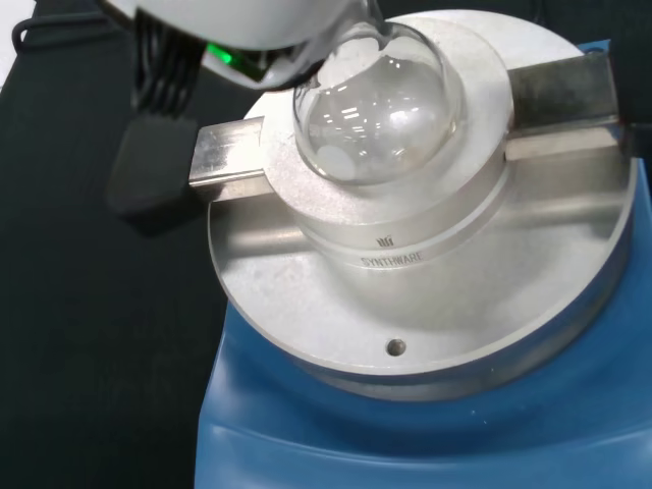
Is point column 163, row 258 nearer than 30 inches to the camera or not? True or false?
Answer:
True
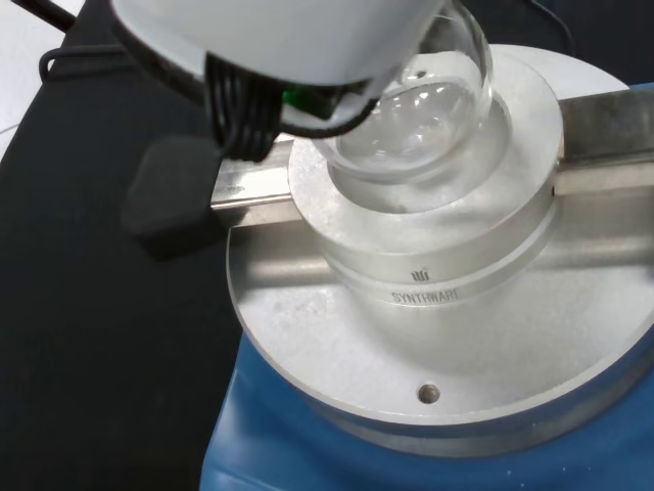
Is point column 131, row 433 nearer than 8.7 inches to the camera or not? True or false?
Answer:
False
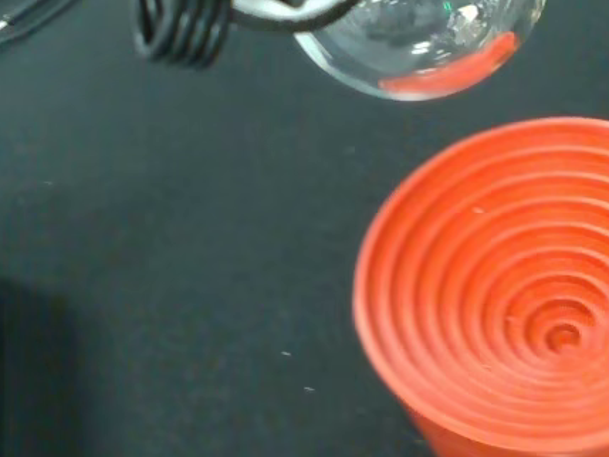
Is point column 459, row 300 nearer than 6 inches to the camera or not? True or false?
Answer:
False
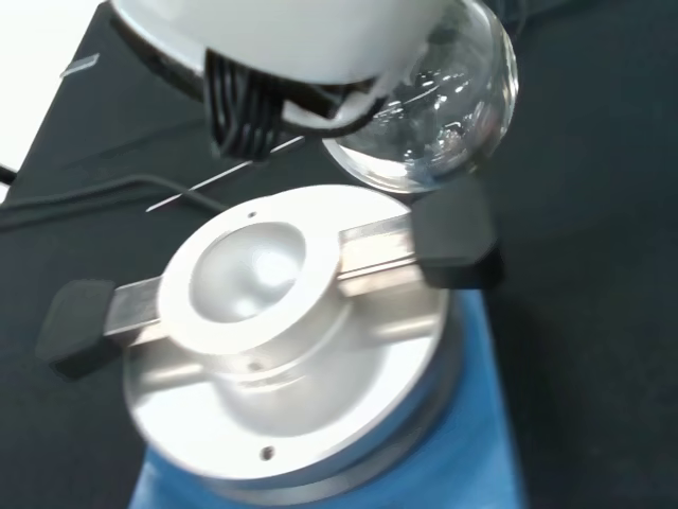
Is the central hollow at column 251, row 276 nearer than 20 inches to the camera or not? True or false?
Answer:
True
